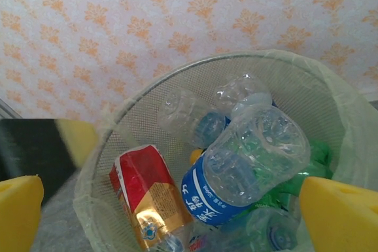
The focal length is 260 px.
How far should you strafe to line up with the red-labelled bottle near x=145, y=189, in cm? Digits only. Count left as positive. 3
What distance along the pointing axis separates the jaws from the red-labelled bottle near x=145, y=189, in cm? Digits only. 12
Up or down from the gripper's aim in the wrist cam: how far to the red-labelled bottle near x=145, y=189, in cm? Digits only. Count down as positive. 13
